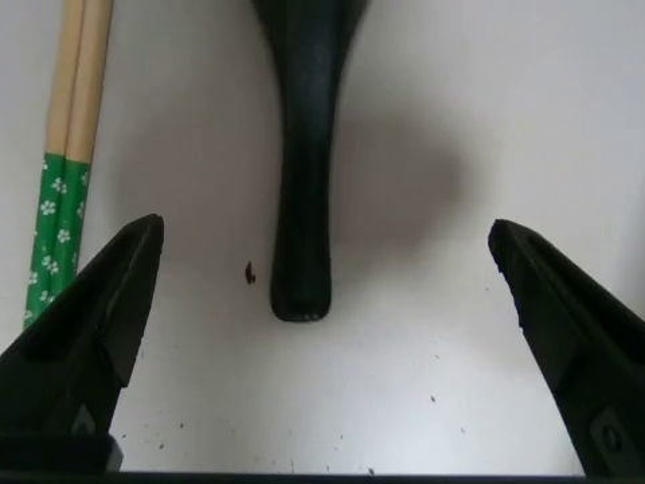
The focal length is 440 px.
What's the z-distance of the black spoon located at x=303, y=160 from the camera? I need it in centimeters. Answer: Around 14.7 centimeters
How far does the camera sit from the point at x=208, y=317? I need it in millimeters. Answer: Around 156 millimeters
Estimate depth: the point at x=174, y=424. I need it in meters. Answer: Around 0.158 meters
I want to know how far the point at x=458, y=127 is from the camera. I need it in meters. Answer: Around 0.161 meters
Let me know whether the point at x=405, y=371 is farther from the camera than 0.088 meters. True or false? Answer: True
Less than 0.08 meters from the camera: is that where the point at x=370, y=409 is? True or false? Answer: False
